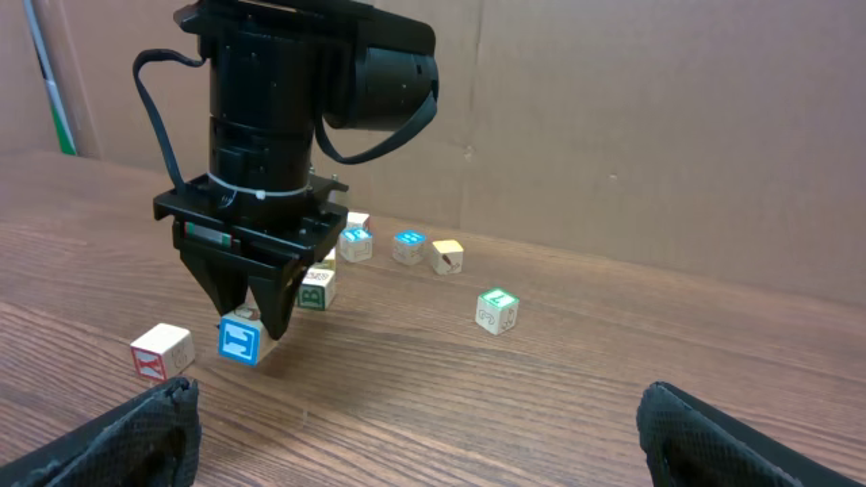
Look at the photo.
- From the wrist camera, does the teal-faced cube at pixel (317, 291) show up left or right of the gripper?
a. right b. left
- b.
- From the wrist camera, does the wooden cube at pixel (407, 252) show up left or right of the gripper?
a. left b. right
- a.
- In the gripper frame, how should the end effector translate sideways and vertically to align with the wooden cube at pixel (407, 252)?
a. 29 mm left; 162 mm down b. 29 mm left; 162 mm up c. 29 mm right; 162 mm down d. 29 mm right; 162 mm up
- a.
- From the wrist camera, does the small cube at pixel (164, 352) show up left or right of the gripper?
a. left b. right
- a.
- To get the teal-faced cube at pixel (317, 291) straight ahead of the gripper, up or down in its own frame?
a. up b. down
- b.
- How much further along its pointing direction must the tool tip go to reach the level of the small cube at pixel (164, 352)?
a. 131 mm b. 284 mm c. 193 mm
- c.
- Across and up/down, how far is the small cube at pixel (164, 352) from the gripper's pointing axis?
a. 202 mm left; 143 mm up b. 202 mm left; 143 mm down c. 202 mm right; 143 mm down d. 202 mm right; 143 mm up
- b.
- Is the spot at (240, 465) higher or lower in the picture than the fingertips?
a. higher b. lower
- b.
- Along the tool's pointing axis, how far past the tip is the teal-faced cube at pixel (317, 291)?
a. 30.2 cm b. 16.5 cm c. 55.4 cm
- a.
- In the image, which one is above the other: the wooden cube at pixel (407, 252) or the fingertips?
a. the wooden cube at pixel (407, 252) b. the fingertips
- a.
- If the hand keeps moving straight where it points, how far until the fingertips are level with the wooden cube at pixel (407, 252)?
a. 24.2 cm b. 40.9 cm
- b.
